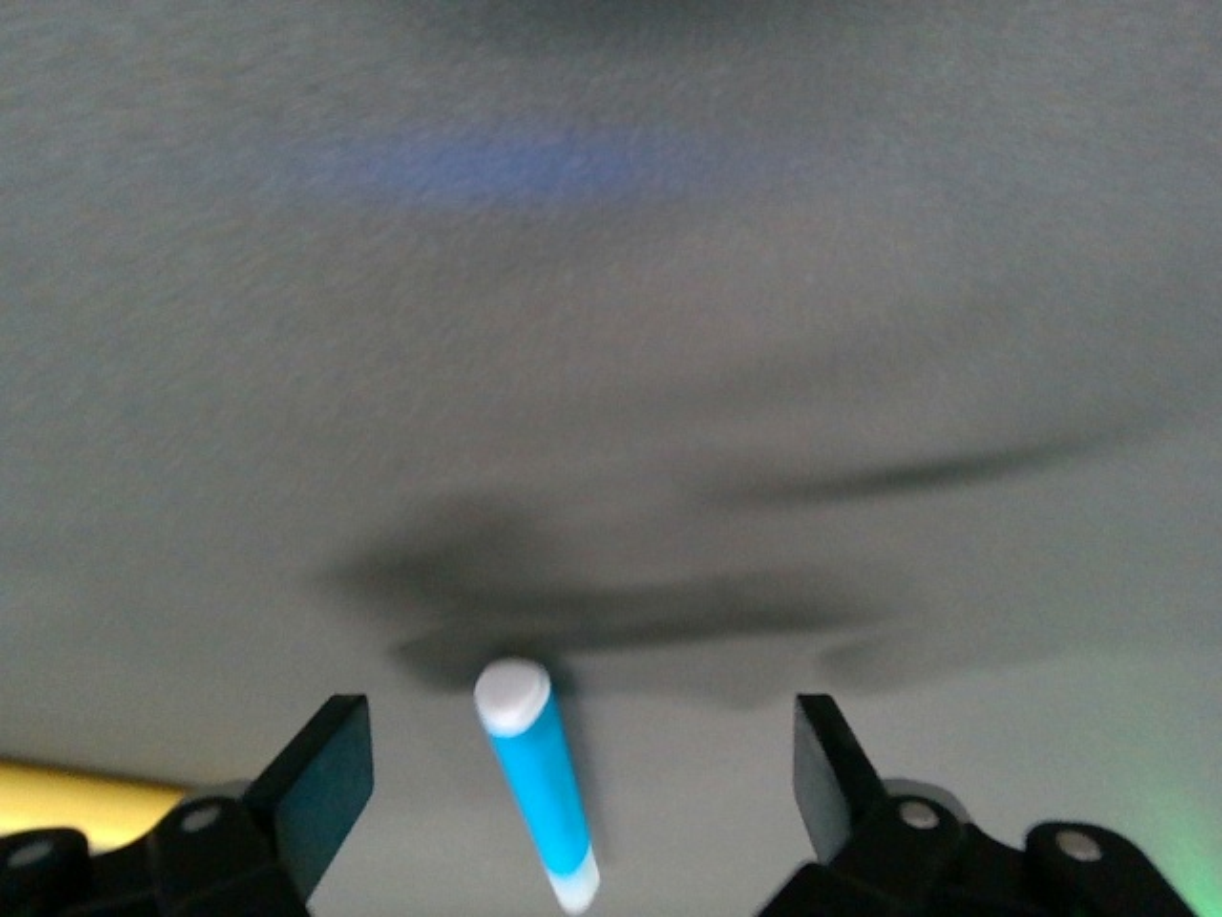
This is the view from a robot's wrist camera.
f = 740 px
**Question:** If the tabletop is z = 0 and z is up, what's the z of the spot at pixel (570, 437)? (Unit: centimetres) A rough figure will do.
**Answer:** 0

